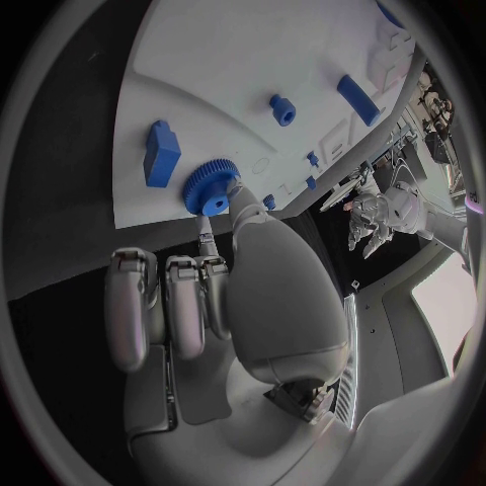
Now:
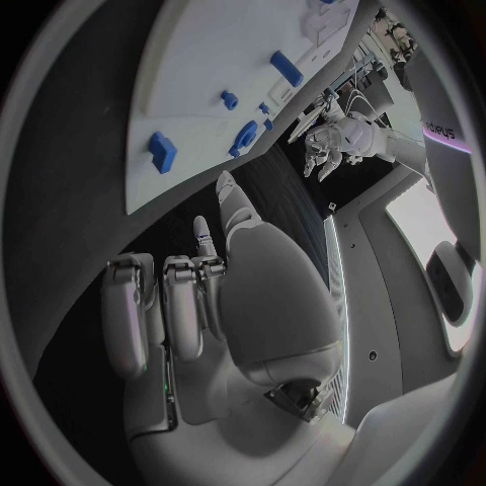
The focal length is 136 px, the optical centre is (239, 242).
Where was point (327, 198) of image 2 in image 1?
[351, 276]
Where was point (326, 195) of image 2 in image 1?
[351, 272]
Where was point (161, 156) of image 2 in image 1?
[153, 153]
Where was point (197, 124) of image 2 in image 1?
[229, 139]
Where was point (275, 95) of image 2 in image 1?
[327, 147]
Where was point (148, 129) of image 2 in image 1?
[147, 109]
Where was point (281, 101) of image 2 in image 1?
[330, 158]
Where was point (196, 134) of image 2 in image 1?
[226, 156]
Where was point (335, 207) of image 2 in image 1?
[358, 285]
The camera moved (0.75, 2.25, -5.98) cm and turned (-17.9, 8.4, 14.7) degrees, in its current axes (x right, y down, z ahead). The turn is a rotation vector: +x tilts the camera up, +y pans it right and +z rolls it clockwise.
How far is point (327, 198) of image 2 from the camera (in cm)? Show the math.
Same point in image 1: (351, 276)
Lens distortion: too large to triangulate
Depth ≈ 255.7 cm
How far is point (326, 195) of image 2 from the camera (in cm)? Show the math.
Same point in image 1: (351, 272)
Lens distortion: too large to triangulate
Depth ≈ 254.1 cm
